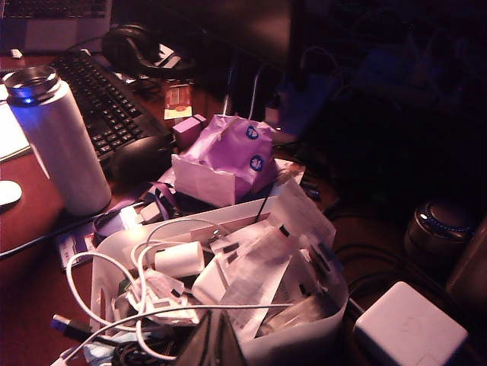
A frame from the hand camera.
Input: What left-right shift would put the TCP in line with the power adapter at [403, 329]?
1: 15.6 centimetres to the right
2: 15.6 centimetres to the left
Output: 1
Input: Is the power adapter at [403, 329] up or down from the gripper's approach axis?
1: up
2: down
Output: 2
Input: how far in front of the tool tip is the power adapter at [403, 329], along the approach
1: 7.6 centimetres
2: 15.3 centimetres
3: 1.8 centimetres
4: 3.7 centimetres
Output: 2
